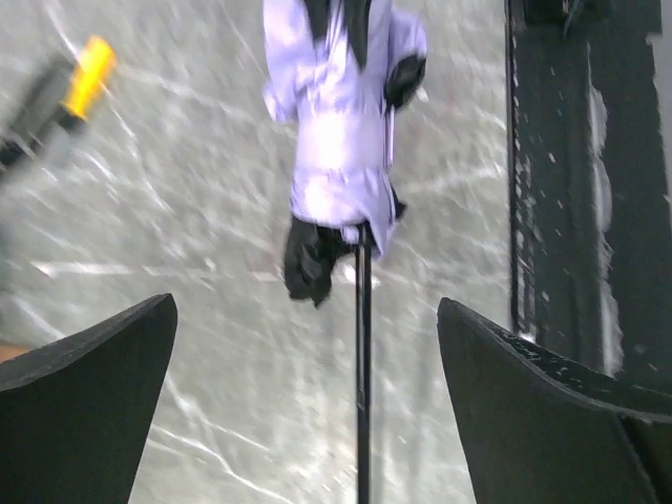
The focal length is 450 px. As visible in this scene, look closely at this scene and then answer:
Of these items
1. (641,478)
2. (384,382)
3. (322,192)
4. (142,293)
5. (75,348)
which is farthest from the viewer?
(142,293)

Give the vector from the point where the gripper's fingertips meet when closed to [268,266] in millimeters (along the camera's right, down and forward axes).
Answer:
(-49, -6, 247)

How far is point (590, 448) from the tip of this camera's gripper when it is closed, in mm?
96

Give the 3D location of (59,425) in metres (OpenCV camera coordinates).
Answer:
(-0.052, 0.033, 0.083)

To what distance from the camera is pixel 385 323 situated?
374mm

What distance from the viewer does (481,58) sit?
415 millimetres

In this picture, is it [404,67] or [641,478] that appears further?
[404,67]

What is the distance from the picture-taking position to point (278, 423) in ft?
1.202

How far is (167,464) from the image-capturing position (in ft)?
1.209

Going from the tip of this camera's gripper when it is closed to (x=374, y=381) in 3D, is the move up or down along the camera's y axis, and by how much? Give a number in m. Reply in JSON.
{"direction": "down", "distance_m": 0.086}

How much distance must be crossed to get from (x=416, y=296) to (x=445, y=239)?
0.177 ft

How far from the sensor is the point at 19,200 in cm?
43.9

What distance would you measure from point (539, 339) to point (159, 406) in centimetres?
31.7

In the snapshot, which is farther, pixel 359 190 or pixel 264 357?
pixel 264 357

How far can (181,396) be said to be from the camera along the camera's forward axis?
38.0cm

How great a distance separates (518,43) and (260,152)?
0.254 meters

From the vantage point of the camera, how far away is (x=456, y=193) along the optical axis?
0.391 metres

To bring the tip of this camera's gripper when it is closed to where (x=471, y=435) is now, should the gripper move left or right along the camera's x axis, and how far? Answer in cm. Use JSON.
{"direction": "right", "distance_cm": 4.5}

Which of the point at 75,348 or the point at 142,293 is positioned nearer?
the point at 75,348

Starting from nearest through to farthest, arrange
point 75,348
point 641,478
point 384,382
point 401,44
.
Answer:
point 641,478
point 75,348
point 401,44
point 384,382

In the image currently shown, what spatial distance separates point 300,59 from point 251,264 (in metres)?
0.202

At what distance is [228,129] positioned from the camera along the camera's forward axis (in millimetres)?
429

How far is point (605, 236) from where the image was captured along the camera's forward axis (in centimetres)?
36.5

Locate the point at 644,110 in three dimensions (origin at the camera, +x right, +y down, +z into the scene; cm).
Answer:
(25.8, -11.8, 38.3)

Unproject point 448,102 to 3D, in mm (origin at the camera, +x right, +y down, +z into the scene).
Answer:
(101, -134, 409)

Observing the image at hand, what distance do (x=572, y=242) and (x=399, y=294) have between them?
0.145 metres

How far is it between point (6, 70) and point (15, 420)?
0.551m
